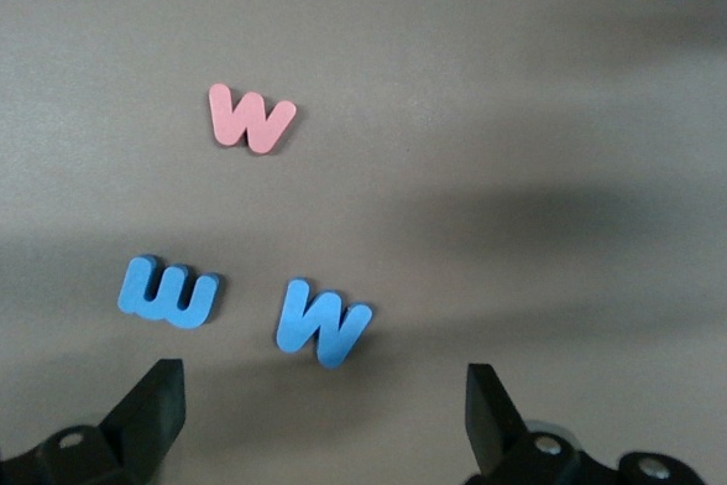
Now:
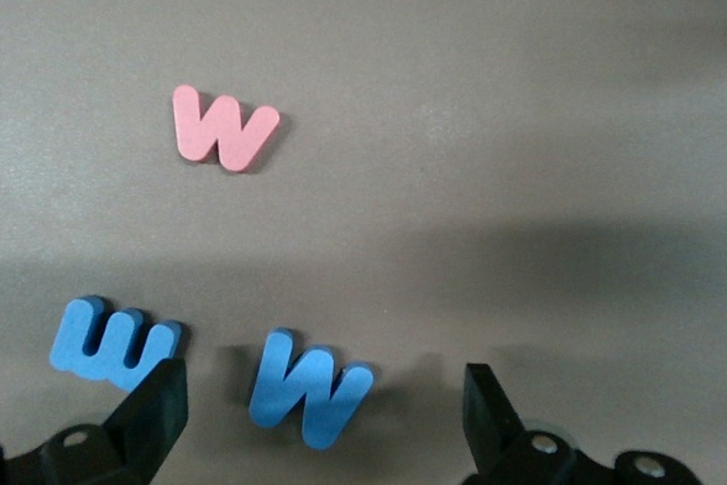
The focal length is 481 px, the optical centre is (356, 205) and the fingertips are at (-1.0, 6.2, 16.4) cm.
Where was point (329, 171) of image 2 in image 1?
[335, 152]
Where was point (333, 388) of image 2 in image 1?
[341, 322]
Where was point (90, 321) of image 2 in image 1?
[149, 274]
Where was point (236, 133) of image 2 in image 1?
[262, 122]
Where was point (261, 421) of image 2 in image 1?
[285, 347]
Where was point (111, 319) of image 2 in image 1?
[165, 272]
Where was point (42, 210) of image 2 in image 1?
[102, 187]
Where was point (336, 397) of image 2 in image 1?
[343, 329]
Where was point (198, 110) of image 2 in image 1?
[230, 104]
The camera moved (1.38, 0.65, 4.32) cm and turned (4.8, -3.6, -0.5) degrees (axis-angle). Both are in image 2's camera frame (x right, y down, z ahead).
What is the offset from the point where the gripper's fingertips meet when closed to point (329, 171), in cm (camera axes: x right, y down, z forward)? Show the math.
Same point in image 1: (335, 152)
Lens distortion: small
With the camera's turn undone = (335, 152) rotated by (-4.8, 3.6, 0.5) degrees = (366, 192)
Parallax in x = 366 − 329 = 37 px
Pixels from centre = 366 − 356 = 10 px
Depth = (focal length × move right − pixels from centre × move ahead) ÷ parallax = (481 × 1.38 − 10 × 4.32) ÷ 37 = (663.78 − 43.2) ÷ 37 = 620.58 ÷ 37 = 16.8 cm
Right of the camera = (x − centre x) × depth ÷ focal length = (329 − 356) × 16.8 ÷ 481 = -0.9 cm
Down from the camera = (y − centre y) × depth ÷ focal length = (171 − 205) × 16.8 ÷ 481 = -1.2 cm
Offset = (right, down, depth) − fingertips = (-0.9, -1.2, 16.8) − (-1.0, 6.2, 16.4) = (0.1, -7.4, 0.4) cm
Is that point where the fingertips would close? no
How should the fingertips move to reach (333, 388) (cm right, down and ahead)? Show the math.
Same point in image 1: (341, 322)
Lens distortion: small
With the camera's turn undone = (341, 322) rotated by (-4.8, 3.6, 0.5) degrees = (370, 366)
Parallax in x = 370 − 333 = 37 px
Pixels from centre = 370 − 356 = 14 px
Depth = (focal length × move right − pixels from centre × move ahead) ÷ parallax = (481 × 1.38 − 14 × 4.32) ÷ 37 = (663.78 − 60.48) ÷ 37 = 603.3 ÷ 37 = 16.3 cm
Right of the camera = (x − centre x) × depth ÷ focal length = (333 − 356) × 16.3 ÷ 481 = -0.8 cm
Down from the camera = (y − centre y) × depth ÷ focal length = (388 − 205) × 16.3 ÷ 481 = 6.2 cm
Offset = (right, down, depth) − fingertips = (-0.8, 6.2, 16.3) − (-1.0, 6.2, 16.4) = (0.2, 0.0, -0.1) cm
Is that point where the fingertips would close? yes
